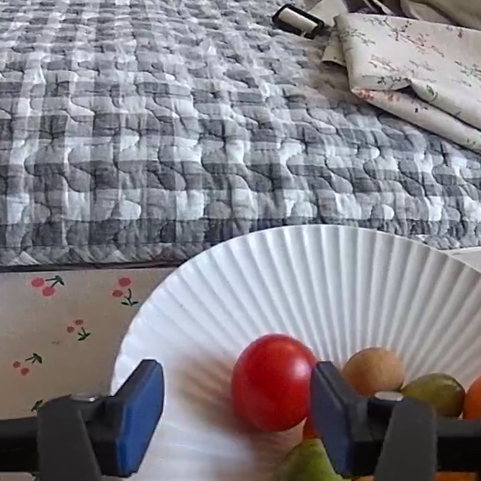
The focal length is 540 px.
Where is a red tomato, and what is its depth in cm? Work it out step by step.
Pixel: (274, 368)
Edges: (265, 430), (279, 335)
Span in the image = √((279 - 265)² + (430 - 335)²) = 96 px
Physical span ≈ 3.7 cm
Distance = focal length × physical span / span in the image = 540 × 3.7 / 96 = 20.8 cm
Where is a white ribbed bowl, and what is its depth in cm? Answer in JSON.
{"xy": [346, 290], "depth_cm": 26.4}
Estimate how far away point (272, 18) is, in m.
0.515
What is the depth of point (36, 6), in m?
0.481
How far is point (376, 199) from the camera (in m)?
0.321
